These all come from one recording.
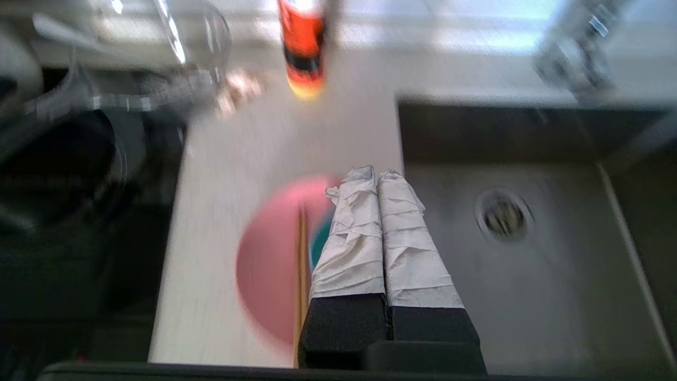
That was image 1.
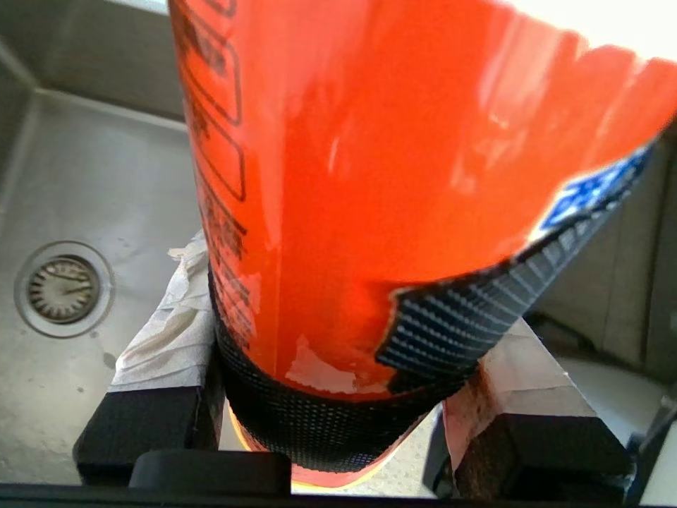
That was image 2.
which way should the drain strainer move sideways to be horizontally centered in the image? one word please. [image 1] left
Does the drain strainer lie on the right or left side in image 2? left
